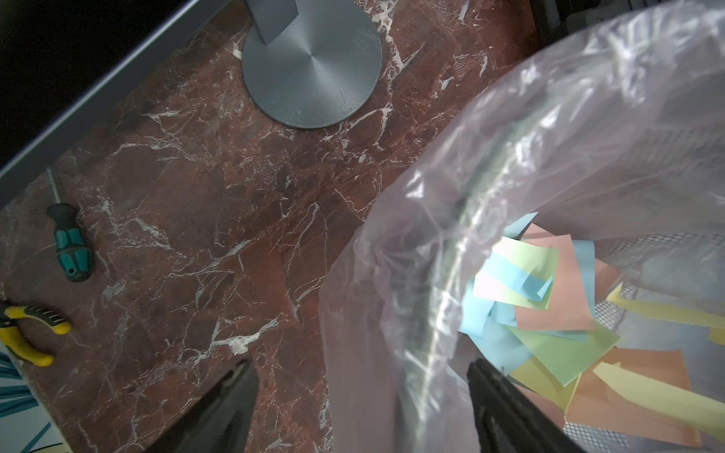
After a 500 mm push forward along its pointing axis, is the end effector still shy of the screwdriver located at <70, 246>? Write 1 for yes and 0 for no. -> 0
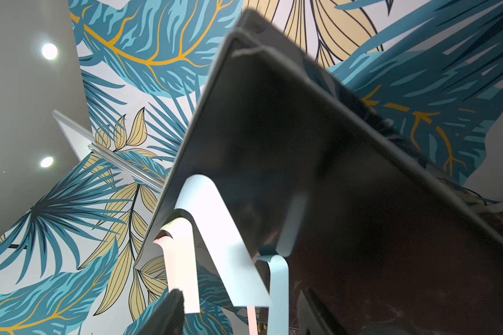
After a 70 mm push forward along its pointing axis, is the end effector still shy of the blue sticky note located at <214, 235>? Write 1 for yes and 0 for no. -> 0
